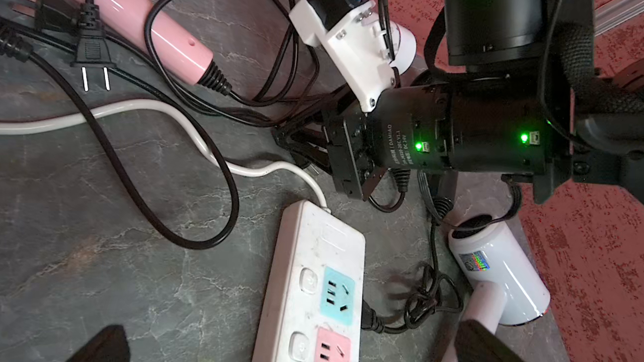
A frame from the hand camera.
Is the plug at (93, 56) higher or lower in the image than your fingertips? In the image, the plug at (93, 56) appears higher than the fingertips.
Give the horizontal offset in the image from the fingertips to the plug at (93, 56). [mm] Lining my fingers up with the plug at (93, 56) takes a sideways move of 134 mm left.
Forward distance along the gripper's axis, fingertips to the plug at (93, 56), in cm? Moving straight along its axis, the tool tip reaches the level of the plug at (93, 56) after 16.7 cm.
